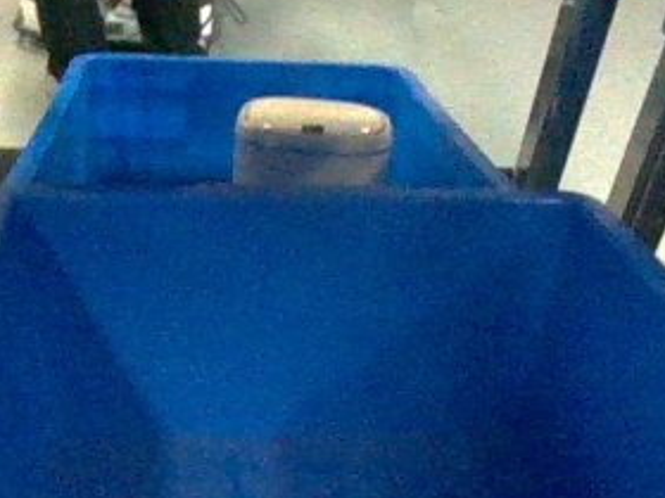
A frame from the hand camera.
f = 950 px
Input: Are the camera and the surface at <412, 98> separated by more than 21 inches?
Output: yes
Input: Can you tell me whether the surface at <5, 297> or the surface at <545, 323> is closer to the camera? Tell me briefly.
Output: The surface at <5, 297>.
Input: Which of these two is further from the camera: the surface at <497, 480>, the surface at <5, 257>? Tell me briefly.
Output: The surface at <497, 480>, by depth.
Input: Could you estimate how far the surface at <435, 432> is from the camera? Tell me briefly.
Output: Roughly 24.9 inches from the viewpoint.
Input: What's the distance to the surface at <395, 169> from the camera position? Tell me briefly.
Output: 35.7 inches or so.
Input: Can you measure the surface at <545, 323> to the surface at <412, 98>? Answer in a sentence.
Output: That's roughly 14.0 inches.
Input: What is the Euclidean distance between the surface at <497, 480> and the surface at <5, 297>? Tell me briefly.
Output: Roughly 12.5 inches.
Input: I'm wondering how far the surface at <5, 257> is from the surface at <435, 432>. Answer in a sentence.
Output: That's roughly 11.9 inches.
